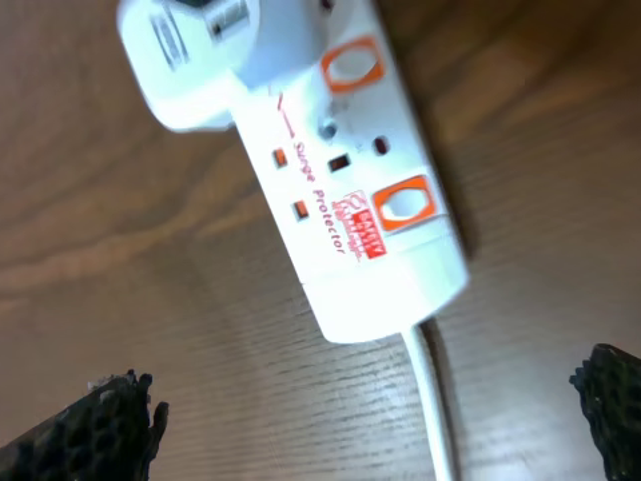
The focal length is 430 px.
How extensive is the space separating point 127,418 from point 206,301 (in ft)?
0.473

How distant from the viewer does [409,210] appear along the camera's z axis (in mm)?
161

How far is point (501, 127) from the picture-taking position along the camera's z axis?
6.47 inches

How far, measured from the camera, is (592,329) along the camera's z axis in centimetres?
16.8

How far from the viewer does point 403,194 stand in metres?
0.161

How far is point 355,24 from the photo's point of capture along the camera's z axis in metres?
0.154

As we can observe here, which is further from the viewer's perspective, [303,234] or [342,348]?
[342,348]

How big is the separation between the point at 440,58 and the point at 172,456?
0.267 m

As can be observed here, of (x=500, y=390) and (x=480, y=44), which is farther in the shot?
(x=500, y=390)

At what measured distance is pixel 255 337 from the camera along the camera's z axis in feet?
0.748

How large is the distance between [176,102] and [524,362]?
6.74 inches

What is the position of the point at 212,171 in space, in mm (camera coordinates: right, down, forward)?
(-52, -33, 214)

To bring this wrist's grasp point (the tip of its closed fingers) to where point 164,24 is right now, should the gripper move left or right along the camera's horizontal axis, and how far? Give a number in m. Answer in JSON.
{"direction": "left", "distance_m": 0.055}

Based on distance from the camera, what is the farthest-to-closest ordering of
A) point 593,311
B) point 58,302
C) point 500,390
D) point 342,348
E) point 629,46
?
point 58,302 → point 342,348 → point 500,390 → point 593,311 → point 629,46

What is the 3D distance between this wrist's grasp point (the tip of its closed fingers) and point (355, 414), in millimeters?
134

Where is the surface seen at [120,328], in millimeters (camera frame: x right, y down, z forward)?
(-116, 51, 261)

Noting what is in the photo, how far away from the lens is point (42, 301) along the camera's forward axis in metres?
0.280

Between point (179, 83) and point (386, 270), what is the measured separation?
9.7 centimetres

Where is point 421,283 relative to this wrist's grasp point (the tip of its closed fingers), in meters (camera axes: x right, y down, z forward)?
(0.032, -0.018, 0.069)

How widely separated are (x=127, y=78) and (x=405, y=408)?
21.1 cm

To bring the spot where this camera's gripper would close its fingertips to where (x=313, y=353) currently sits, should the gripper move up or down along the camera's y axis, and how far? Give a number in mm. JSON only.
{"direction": "down", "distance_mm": 22}

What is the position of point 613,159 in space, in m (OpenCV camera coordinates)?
(0.109, -0.030, 0.153)

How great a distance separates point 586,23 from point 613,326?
4.55 inches

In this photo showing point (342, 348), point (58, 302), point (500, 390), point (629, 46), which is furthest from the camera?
point (58, 302)

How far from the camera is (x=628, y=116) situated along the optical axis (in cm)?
14.8

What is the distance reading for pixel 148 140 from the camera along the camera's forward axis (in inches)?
8.80

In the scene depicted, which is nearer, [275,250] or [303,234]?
[303,234]
